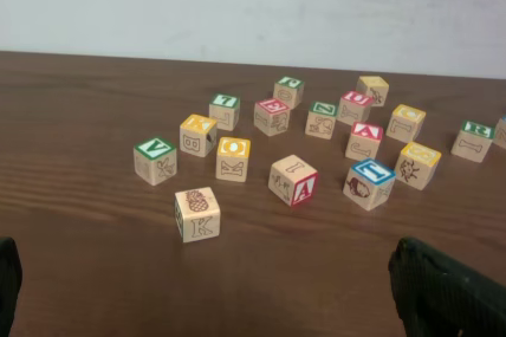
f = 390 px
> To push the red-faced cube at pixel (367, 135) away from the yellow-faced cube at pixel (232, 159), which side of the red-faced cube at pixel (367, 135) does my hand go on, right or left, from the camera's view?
left
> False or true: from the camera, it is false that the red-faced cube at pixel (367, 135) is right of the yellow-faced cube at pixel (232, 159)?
false
